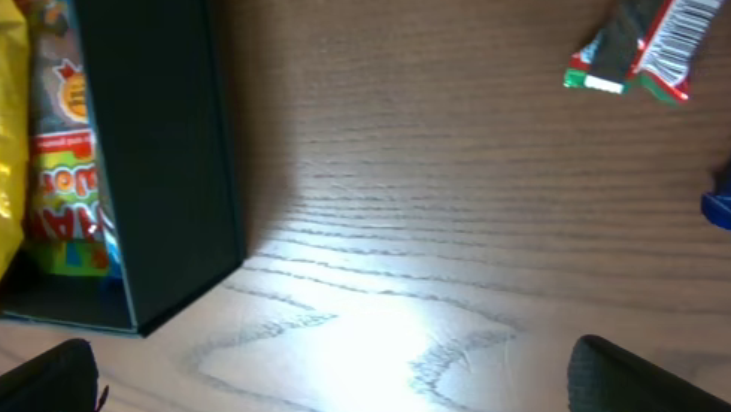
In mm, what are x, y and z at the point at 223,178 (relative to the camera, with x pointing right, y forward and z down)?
(-69, 230, -13)

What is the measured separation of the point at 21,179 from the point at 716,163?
11.94 inches

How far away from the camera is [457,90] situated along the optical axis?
0.664 ft

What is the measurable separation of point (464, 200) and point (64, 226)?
0.205 metres

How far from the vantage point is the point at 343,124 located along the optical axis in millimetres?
219

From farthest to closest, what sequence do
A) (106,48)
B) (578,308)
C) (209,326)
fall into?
(209,326) → (578,308) → (106,48)

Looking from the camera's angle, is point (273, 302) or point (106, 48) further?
point (273, 302)

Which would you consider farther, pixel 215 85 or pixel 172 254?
pixel 215 85

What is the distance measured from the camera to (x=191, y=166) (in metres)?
0.206

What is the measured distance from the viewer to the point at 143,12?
0.177 meters

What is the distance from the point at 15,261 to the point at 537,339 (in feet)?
0.881

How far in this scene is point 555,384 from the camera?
0.732ft

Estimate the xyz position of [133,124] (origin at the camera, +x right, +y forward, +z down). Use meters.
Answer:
(-0.087, 0.174, -0.031)

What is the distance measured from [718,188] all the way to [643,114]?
0.036m

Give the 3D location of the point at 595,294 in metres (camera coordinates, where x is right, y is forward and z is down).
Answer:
(0.095, 0.209, 0.037)

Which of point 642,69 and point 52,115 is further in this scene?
point 52,115

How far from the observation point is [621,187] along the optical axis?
196mm

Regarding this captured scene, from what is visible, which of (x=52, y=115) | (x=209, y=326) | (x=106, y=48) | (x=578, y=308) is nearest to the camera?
(x=106, y=48)

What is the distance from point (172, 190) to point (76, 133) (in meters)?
0.082

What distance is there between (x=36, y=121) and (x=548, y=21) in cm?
24.6

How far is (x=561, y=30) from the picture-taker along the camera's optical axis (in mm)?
187

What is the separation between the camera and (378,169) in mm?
220

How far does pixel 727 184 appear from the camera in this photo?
0.177 metres
